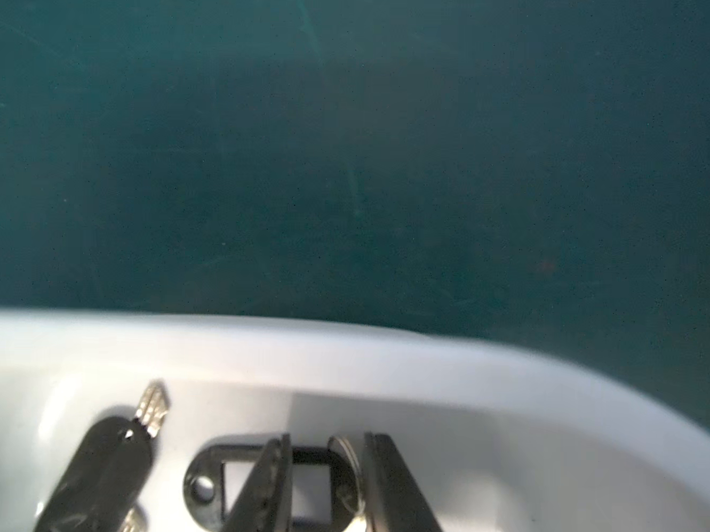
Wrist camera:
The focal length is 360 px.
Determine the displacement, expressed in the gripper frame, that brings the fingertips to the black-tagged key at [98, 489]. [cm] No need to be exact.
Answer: Head 6 cm to the left, 0 cm down and 0 cm back.
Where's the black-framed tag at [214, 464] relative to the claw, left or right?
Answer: The answer is left.
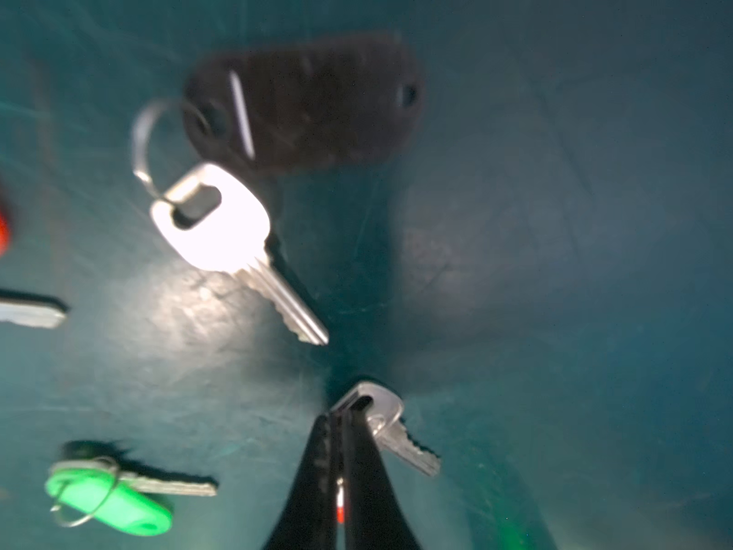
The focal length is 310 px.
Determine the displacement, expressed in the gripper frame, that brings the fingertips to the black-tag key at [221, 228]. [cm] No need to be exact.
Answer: Head 3 cm to the left, 6 cm up and 1 cm forward.
